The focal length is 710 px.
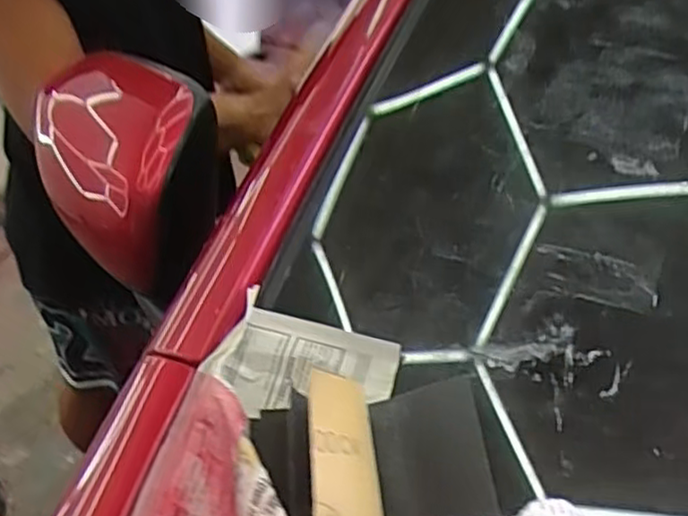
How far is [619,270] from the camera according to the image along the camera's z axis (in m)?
0.348

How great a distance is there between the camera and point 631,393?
0.323 metres

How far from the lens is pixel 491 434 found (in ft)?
1.073

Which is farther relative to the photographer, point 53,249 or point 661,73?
point 53,249

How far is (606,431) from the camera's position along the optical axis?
1.044 feet

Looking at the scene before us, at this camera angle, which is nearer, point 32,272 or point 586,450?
point 586,450

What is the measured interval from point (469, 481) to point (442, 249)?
12.0cm

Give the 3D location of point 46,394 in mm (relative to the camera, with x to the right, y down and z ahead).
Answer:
(-879, 403, 2104)

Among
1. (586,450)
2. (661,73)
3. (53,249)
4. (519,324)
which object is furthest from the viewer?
(53,249)

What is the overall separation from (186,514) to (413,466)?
111 mm

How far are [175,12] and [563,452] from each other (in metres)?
0.931

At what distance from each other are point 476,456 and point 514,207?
0.131 m

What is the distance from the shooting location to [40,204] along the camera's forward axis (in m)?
1.110

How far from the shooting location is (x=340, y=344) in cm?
36.3

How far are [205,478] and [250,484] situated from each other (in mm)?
64

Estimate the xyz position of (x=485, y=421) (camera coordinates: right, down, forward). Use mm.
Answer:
(65, 75, 328)

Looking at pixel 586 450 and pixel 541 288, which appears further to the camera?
pixel 541 288

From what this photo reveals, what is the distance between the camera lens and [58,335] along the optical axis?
123.2 cm

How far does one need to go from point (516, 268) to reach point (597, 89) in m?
0.127

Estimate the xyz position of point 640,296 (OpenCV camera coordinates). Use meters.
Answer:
(0.142, 0.019, 0.341)

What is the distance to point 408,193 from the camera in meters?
0.403

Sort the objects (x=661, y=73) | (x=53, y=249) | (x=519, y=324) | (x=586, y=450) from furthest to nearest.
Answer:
1. (x=53, y=249)
2. (x=661, y=73)
3. (x=519, y=324)
4. (x=586, y=450)

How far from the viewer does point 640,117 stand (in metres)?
0.393
